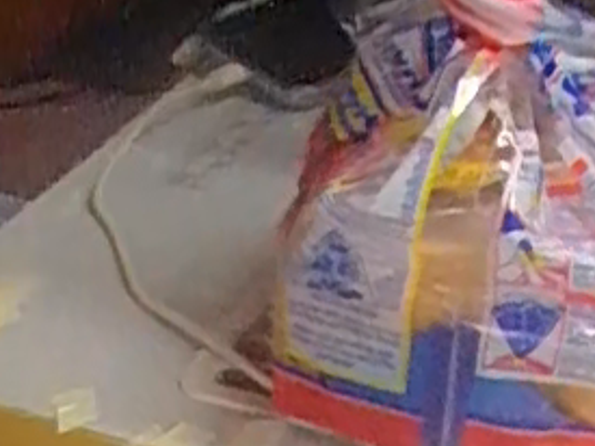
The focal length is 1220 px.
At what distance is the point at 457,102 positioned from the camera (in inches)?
12.34

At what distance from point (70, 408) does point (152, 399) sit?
0.084 ft

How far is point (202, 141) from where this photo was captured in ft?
1.65

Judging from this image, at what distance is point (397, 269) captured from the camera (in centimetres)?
31.5

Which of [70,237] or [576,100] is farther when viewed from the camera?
[70,237]

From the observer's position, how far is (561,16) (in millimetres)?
351

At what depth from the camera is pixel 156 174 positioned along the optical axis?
0.48 metres

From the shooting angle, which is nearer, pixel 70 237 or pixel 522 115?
pixel 522 115

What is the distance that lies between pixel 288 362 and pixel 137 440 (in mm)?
54

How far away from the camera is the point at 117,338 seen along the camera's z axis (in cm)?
39.8

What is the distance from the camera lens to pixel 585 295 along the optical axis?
29.8 cm

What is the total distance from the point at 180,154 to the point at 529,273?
22.5 cm

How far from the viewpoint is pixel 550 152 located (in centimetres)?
31.7

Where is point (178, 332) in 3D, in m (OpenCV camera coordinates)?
(-0.038, 0.035, 0.393)

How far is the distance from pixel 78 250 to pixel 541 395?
182 millimetres

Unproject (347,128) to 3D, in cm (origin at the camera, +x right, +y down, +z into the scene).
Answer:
(1.5, -2.8, 36.4)

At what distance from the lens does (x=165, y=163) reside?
488mm

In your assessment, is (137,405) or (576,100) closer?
(576,100)

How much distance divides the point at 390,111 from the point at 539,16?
50mm

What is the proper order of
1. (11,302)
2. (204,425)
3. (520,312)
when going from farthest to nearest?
(11,302) > (204,425) > (520,312)

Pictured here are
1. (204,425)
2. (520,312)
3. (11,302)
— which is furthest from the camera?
(11,302)

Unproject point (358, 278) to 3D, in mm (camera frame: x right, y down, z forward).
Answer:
(16, 14, 319)

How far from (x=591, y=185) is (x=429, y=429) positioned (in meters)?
0.08
